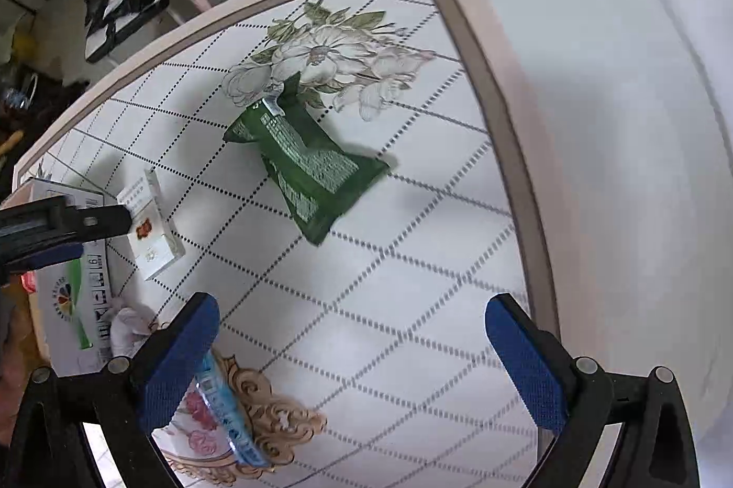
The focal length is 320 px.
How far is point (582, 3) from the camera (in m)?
0.19
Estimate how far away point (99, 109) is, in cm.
30.4
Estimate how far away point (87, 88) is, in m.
1.33
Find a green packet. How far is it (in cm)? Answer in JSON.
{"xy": [320, 180], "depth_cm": 21.2}
